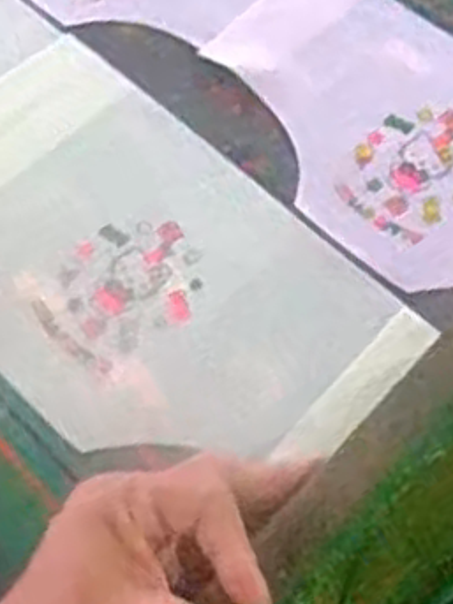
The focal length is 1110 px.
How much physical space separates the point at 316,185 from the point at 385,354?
0.361 feet

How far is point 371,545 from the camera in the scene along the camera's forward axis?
0.505 metres

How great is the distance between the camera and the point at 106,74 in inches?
26.01

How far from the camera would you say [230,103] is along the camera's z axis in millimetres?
645

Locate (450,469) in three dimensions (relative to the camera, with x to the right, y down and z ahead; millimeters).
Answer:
(102, 75, 512)

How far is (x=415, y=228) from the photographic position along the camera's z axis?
600mm

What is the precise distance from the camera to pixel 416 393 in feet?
1.677

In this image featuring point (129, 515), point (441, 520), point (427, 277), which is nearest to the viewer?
point (129, 515)

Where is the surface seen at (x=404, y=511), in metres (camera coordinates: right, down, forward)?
(0.080, 0.093, 0.509)

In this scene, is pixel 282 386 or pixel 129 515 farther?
pixel 282 386

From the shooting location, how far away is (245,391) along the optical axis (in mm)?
553

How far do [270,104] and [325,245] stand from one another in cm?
10.1

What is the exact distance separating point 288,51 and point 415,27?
0.269ft

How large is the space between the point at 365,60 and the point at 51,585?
0.371 m

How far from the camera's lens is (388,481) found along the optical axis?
1.672ft

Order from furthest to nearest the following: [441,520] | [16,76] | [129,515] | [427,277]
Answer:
[16,76], [427,277], [441,520], [129,515]

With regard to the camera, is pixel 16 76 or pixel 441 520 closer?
pixel 441 520

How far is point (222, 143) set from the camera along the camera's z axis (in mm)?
627

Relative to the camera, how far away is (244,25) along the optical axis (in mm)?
676

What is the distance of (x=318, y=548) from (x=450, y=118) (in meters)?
0.264

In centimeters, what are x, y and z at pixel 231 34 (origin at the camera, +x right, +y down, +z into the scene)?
(0.3, -16.5, 67.1)

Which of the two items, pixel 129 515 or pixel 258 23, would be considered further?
pixel 258 23

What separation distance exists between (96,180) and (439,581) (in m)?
0.282
